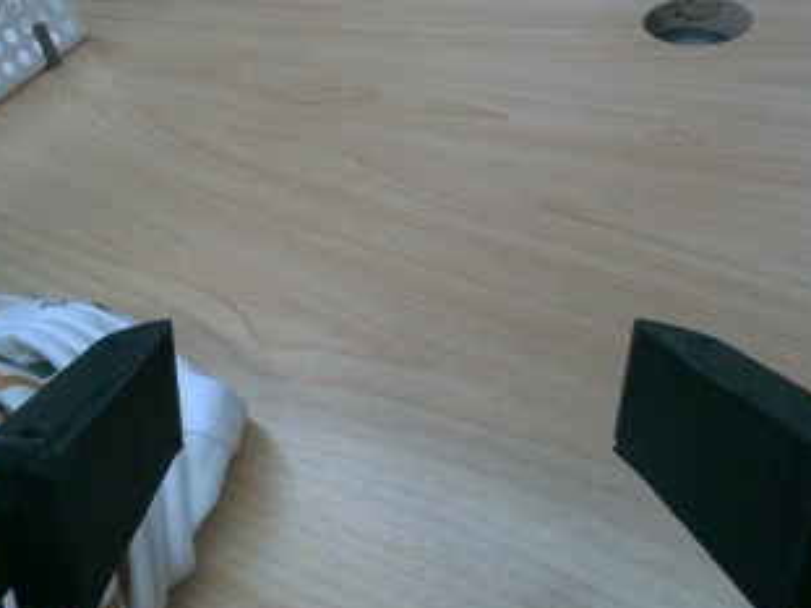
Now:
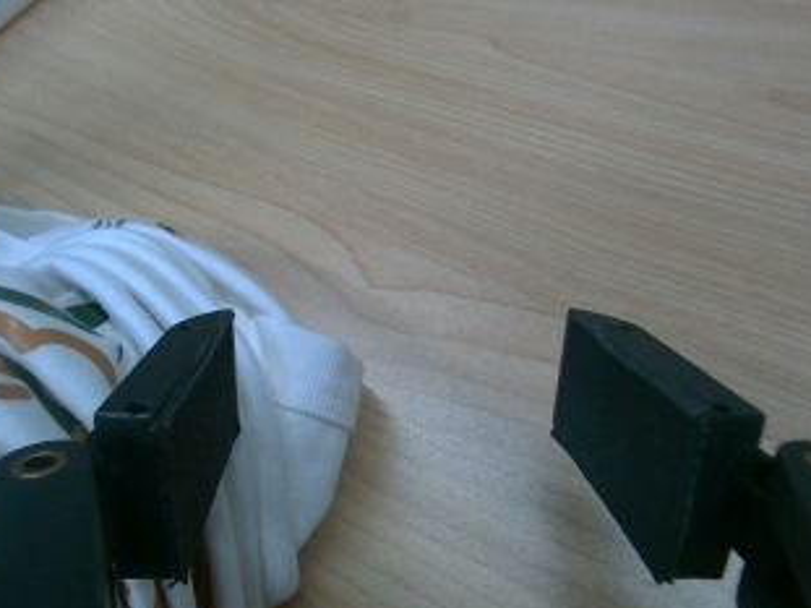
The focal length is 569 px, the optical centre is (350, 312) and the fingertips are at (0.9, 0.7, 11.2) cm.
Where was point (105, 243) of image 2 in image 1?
[52, 318]
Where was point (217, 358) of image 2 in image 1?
[144, 374]
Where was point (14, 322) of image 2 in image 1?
out of view
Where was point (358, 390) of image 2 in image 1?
[241, 419]
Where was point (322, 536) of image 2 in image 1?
[209, 529]
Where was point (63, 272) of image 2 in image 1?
[21, 339]
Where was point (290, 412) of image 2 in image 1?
[188, 434]
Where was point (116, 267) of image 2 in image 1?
[61, 335]
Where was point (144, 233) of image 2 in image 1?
[82, 310]
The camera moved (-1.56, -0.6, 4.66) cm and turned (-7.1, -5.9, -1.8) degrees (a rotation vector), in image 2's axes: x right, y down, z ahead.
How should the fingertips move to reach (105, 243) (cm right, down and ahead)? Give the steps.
Same point in image 1: (52, 318)
Lens distortion: small, but there's too little parallax to triangulate reliably
Depth by eye ≈ 11.8 cm
Right of the camera = (x − centre x) × depth / focal length = (105 − 350) × 11.8 / 569 = -5.1 cm
Down from the camera = (y − centre y) × depth / focal length = (243 − 312) × 11.8 / 569 = -1.4 cm
From the fingertips = (right, down, depth) − fingertips = (-5.1, -1.4, 11.8) − (0.9, 0.7, 11.2) = (-6.0, -2.1, 0.6) cm
Between the fingers? no
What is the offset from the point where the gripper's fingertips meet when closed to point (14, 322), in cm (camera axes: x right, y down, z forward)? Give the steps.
Same point in image 1: out of view, so can't triangulate
Depth by eye ≈ 8.2 cm
Right of the camera = (x − centre x) × depth / focal length = (14 − 350) × 8.2 / 569 = -4.8 cm
Down from the camera = (y − centre y) × depth / focal length = (322 − 312) × 8.2 / 569 = 0.1 cm
From the fingertips = (right, down, depth) − fingertips = (-4.8, 0.1, 8.2) − (0.9, 0.7, 11.2) = (-5.7, -0.6, -3.0) cm
Between the fingers? no
